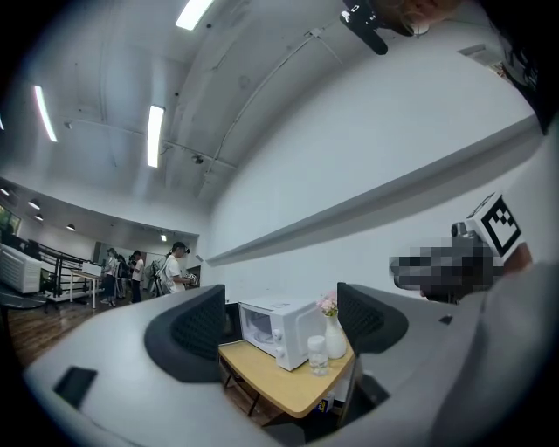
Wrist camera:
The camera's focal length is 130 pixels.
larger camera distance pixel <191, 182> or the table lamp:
Not in frame
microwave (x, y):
<272, 329>
